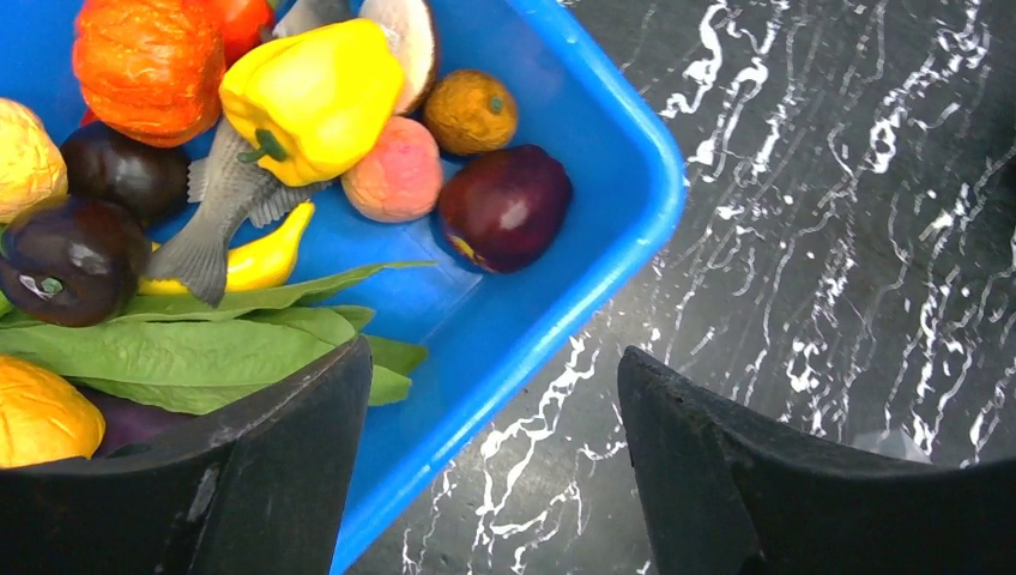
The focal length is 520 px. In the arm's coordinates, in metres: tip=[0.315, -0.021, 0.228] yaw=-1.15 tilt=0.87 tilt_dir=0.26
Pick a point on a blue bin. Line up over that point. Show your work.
Blue bin: pixel (491, 322)
Spot straight below the gripper: (441, 312)
Gap right in the picture ≈ 0.024 m
Gap up in the picture ≈ -0.002 m
Picture right, in the arm's axes = (cos(yaw), sin(yaw)) = (cos(-1.15), sin(-1.15)) = (0.408, -0.913)
Picture up, in the arm's axes = (-sin(yaw), cos(yaw)) = (0.913, 0.408)
Move = gap right × picture right + gap up × picture up = 0.024 × (0.408, -0.913) + (-0.002) × (0.913, 0.408) = (0.008, -0.023) m
Goal = tip + move = (0.315, -0.021) + (0.008, -0.023) = (0.323, -0.044) m
Distance to move = √(0.008² + (-0.023)²) = 0.024 m
Lined up before the move (within 0.02 m)? 0.024 ≥ 0.02, so no
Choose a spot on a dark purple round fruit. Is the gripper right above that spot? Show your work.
Dark purple round fruit: pixel (506, 197)
Spot straight below the gripper: (441, 312)
Gap right in the picture ≈ 0.031 m
Gap up in the picture ≈ 0.069 m
Picture right, in the arm's axes = (cos(yaw), sin(yaw)) = (cos(-1.15), sin(-1.15)) = (0.408, -0.913)
Picture up, in the arm's axes = (-sin(yaw), cos(yaw)) = (0.913, 0.408)
Move = gap right × picture right + gap up × picture up = 0.031 × (0.408, -0.913) + 0.069 × (0.913, 0.408) = (0.076, 0.000) m
Goal = tip + move = (0.315, -0.021) + (0.076, 0.000) = (0.391, -0.021) m
Distance to move = √(0.076² + 0.000²) = 0.076 m
Lined up (within 0.02 m)? 0.076 ≥ 0.02, so no
